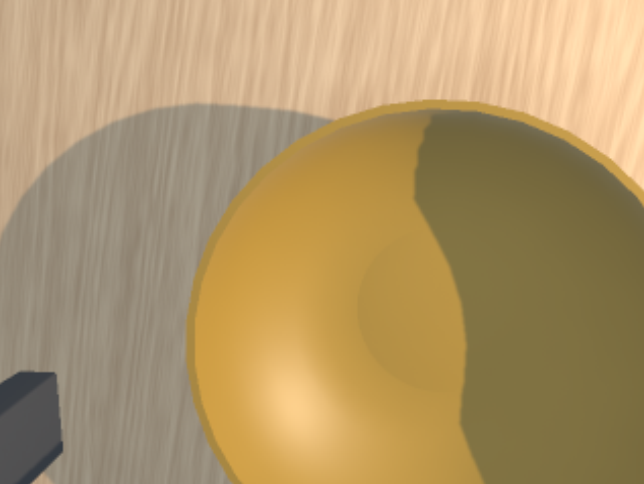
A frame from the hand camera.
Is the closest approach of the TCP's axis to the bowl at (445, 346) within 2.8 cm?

no

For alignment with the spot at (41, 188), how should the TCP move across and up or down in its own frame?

left 16.2 cm / up 0.4 cm

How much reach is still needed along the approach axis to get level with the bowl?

15.8 cm

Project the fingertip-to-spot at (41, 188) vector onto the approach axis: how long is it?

16.4 cm

